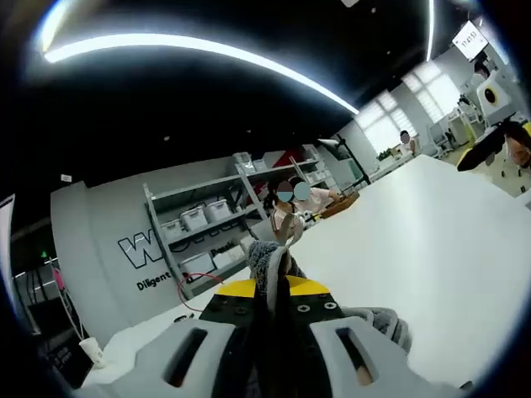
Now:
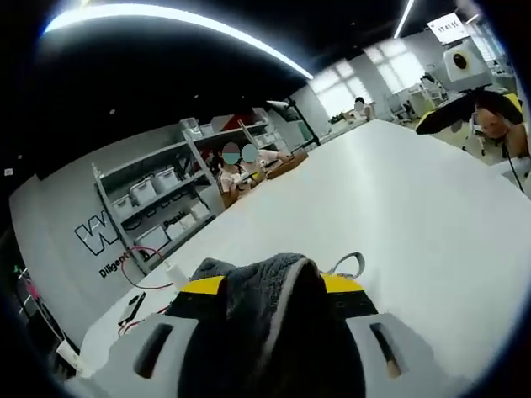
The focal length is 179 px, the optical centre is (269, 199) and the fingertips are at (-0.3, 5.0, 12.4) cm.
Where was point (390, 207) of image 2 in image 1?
[436, 249]
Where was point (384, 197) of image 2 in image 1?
[431, 239]
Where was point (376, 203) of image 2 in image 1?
[424, 245]
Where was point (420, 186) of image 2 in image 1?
[460, 227]
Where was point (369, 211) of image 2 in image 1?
[418, 254]
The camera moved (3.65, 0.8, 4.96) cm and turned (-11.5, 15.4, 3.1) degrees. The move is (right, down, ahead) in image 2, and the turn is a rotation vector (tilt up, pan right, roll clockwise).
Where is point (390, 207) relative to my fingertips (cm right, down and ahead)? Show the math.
Same point in image 1: (436, 249)
Lens distortion: too large to triangulate
Depth ≈ 21.5 cm
Right of the camera ≈ 17.6 cm
Down from the camera ≈ 1.2 cm
From the fingertips = (right, down, depth) - fingertips = (17.6, 1.2, 21.5) - (-0.3, 5.0, 12.4) = (17.9, -3.8, 9.1) cm
Would the fingertips close on that exact spot? no
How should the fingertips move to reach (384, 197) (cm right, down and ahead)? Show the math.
Same point in image 1: (431, 239)
Lens distortion: too large to triangulate
Depth ≈ 24.8 cm
Right of the camera ≈ 18.9 cm
Down from the camera ≈ -0.3 cm
From the fingertips = (right, down, depth) - fingertips = (18.9, -0.3, 24.8) - (-0.3, 5.0, 12.4) = (19.2, -5.3, 12.4) cm
Would the fingertips close on that exact spot? no
